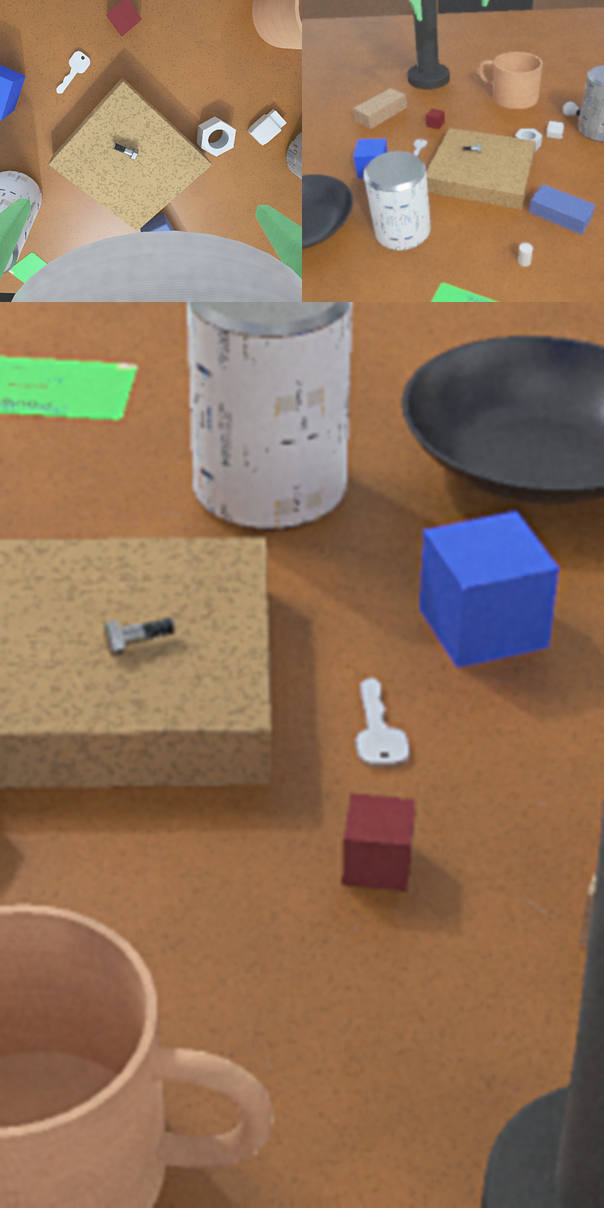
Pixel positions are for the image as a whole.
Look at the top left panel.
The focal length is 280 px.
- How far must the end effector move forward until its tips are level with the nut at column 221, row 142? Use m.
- Roughly 0.222 m ahead of the tips.
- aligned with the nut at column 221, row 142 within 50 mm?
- no
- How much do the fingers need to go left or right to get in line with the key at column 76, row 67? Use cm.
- I'd say 6.1 cm to the left.
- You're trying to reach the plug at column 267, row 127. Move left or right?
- Right for the plug at column 267, row 127.
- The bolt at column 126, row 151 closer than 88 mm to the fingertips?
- no
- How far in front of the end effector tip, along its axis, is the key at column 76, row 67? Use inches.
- I'd say 8.9 in.
